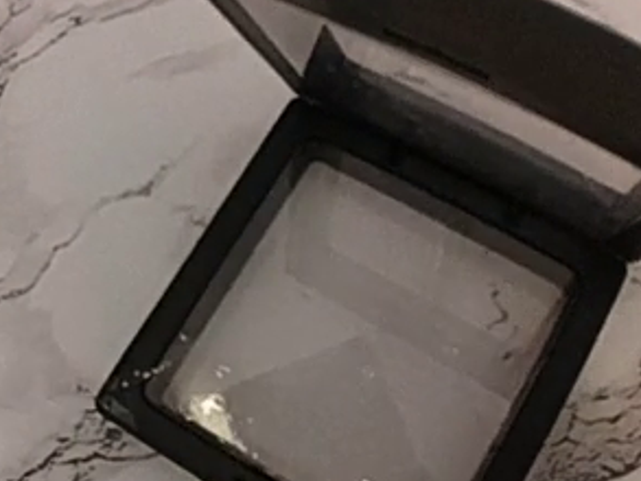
Along the viewing direction, how far away is the surface at (x=475, y=22)?
Around 8.3cm.
What is the depth value of the surface at (x=499, y=444)?
Around 12.3cm.
What is the distance between the camera and the surface at (x=362, y=427)?
Around 13.0cm.
Under 40cm from the camera, the surface at (x=152, y=40)? Write 1 for yes and 0 for no.
1
